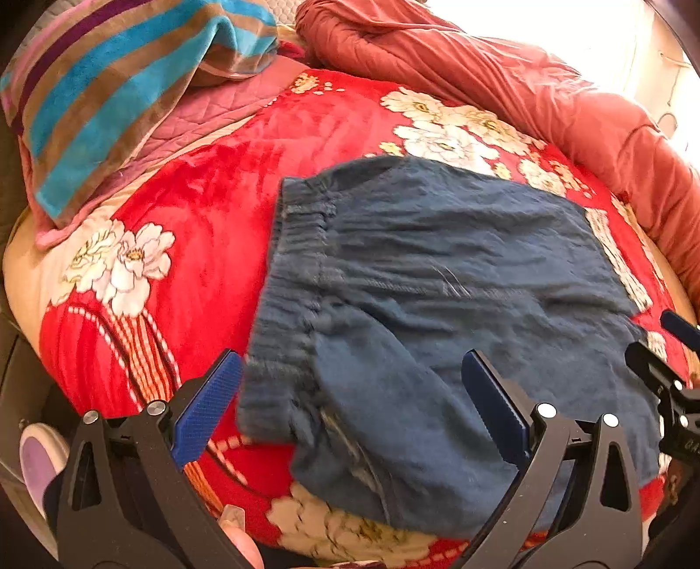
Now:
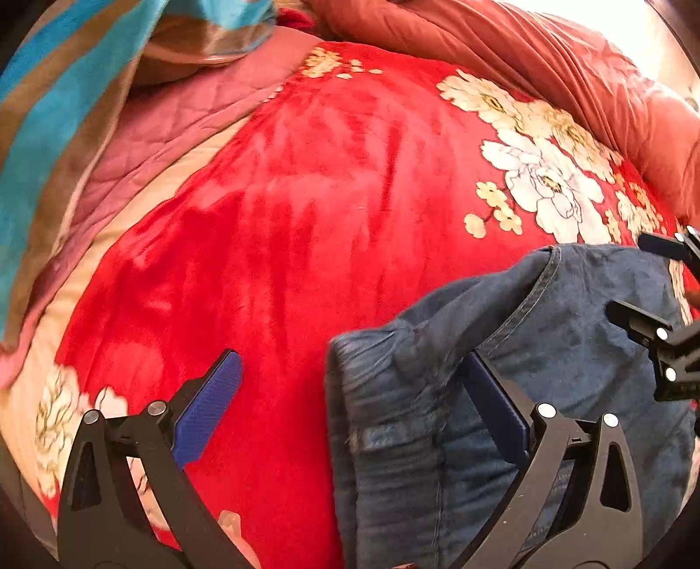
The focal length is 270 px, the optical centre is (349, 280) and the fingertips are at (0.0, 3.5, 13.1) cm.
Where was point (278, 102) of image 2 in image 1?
[273, 107]
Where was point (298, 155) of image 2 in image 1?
[280, 130]
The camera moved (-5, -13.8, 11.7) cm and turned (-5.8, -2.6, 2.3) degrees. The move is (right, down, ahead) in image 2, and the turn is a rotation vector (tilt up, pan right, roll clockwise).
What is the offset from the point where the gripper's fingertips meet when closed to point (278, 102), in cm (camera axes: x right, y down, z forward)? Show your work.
Same point in image 1: (273, 107)
Lens distortion: too large to triangulate
Estimated depth ≈ 24.3 cm
Right of the camera ≈ -7.8 cm
Down from the camera ≈ -19.5 cm
From the fingertips = (right, down, depth) − fingertips = (-7.8, -19.5, 24.3) − (0.0, 3.5, 13.1) = (-7.8, -23.0, 11.2) cm
Would closing now pinch that exact spot? no
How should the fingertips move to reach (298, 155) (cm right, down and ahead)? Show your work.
Same point in image 1: (280, 130)
Lens distortion: too large to triangulate
Estimated depth ≈ 18.8 cm
Right of the camera ≈ -3.9 cm
Down from the camera ≈ -9.5 cm
From the fingertips = (right, down, depth) − fingertips = (-3.9, -9.5, 18.8) − (0.0, 3.5, 13.1) = (-3.9, -13.0, 5.7) cm
Would closing now pinch that exact spot? no
